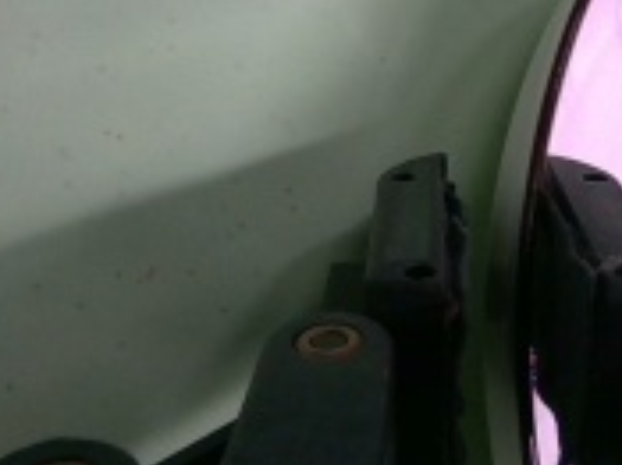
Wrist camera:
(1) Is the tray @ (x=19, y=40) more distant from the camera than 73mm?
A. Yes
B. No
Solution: A
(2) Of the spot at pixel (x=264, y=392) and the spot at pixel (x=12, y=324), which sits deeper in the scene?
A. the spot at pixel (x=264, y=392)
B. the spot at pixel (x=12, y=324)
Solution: B
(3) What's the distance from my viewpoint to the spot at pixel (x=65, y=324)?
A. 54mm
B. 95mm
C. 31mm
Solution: B
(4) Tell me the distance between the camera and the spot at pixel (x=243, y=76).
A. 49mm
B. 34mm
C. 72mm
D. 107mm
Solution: D
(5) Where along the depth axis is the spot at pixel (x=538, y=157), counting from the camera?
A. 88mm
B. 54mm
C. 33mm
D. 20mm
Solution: A
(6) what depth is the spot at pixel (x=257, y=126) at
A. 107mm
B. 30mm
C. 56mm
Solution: A
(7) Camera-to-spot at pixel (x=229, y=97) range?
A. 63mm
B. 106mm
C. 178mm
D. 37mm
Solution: B
